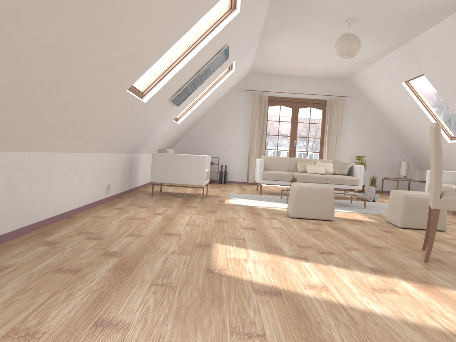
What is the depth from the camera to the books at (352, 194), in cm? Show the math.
Edges: (342, 193), (362, 194)
Physical size parallel to the image plane ~ 31.1 cm
Size in pixels = sqrt((362 - 342)**2 + (194 - 193)**2) = 20 px
Focal length ~ 390 px
Distance = focal length * physical size / size in pixels = 390 * 31.1 / 20 = 606.5 cm
